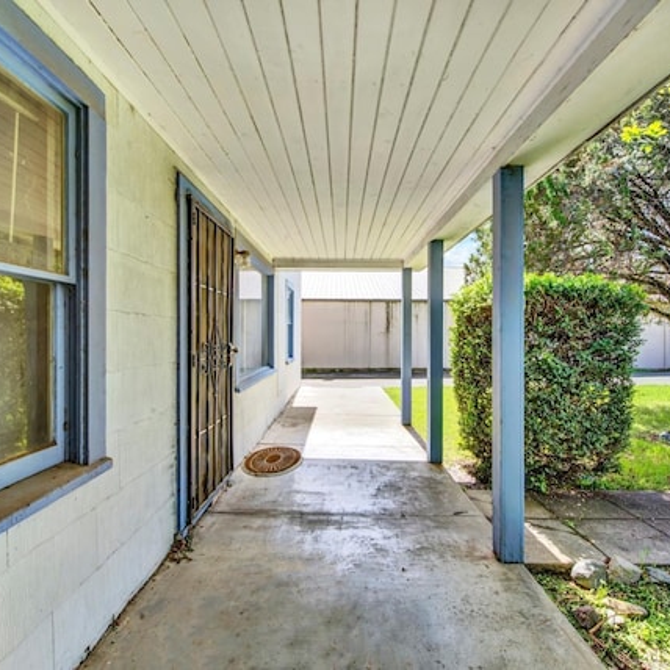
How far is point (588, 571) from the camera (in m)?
2.400
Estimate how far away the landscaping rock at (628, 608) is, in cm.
213.1
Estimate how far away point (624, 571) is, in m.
2.404
